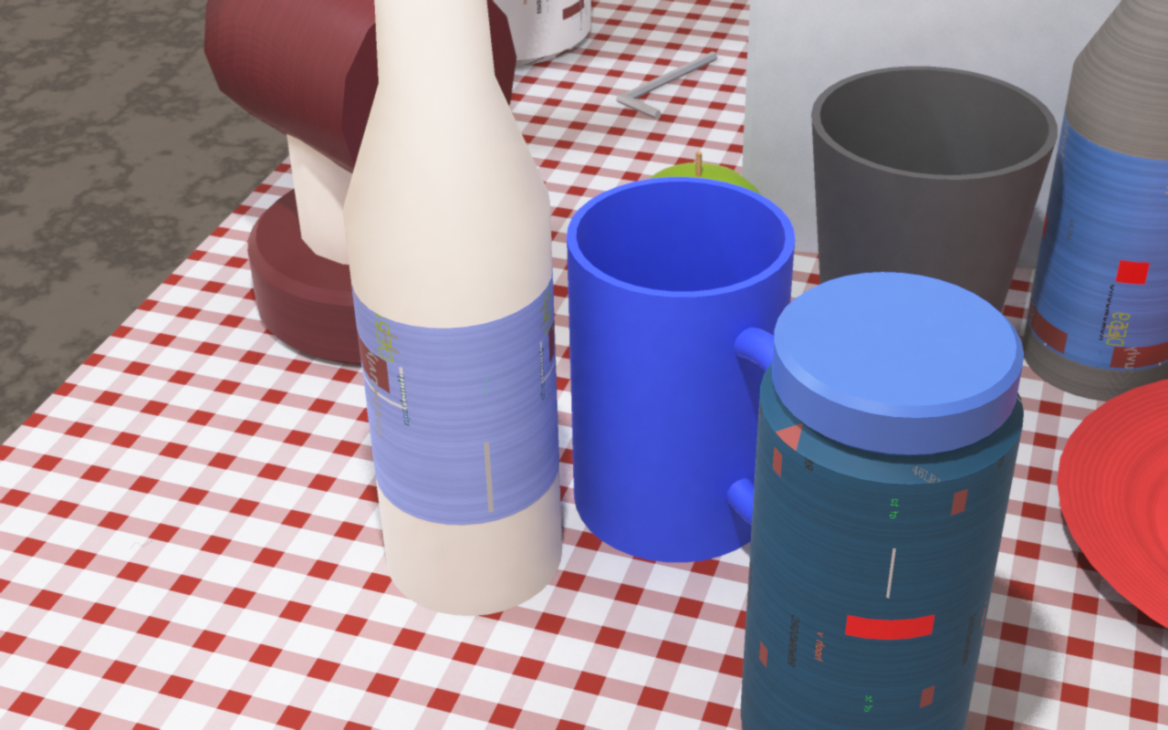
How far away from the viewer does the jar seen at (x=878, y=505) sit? Somewhere near 37.8cm.
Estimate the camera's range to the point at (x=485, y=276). It's 43.9cm away.
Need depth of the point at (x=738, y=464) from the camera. Estimated at 51.4cm.
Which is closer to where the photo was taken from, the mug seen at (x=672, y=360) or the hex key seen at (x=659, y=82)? The mug is nearer.
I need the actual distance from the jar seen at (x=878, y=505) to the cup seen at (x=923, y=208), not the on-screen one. The distance is about 17.6cm.
